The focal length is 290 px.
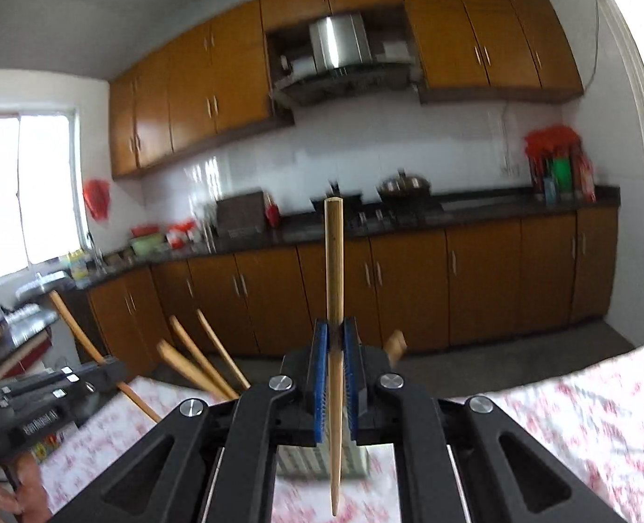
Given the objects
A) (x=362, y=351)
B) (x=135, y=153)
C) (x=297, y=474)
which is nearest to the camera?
(x=362, y=351)

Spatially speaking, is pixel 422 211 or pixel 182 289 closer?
pixel 422 211

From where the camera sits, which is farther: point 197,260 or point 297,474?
point 197,260

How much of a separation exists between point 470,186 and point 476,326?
0.93 metres

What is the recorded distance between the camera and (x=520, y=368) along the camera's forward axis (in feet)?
3.75

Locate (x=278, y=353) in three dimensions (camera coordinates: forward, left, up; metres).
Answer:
(1.718, 0.271, -0.569)

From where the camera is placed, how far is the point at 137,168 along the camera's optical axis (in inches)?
74.43

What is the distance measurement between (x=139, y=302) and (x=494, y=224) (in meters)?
2.19

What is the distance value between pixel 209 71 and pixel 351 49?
95.5 centimetres

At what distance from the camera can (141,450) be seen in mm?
47

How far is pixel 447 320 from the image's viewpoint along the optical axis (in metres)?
1.43

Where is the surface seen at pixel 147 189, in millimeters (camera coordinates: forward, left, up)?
(2369, 1700, 682)

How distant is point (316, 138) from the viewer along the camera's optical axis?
6.180 ft

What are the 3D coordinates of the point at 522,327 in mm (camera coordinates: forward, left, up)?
(1323, -1126, -383)

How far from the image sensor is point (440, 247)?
4.363 ft

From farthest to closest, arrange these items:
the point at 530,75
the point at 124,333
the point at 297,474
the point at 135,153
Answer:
the point at 135,153 → the point at 124,333 → the point at 530,75 → the point at 297,474

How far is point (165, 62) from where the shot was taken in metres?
1.59

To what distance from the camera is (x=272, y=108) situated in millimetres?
1550

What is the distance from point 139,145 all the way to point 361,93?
1733 mm

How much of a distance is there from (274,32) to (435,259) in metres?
1.73

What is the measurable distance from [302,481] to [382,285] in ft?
3.94

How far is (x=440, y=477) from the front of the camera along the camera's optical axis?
0.134ft
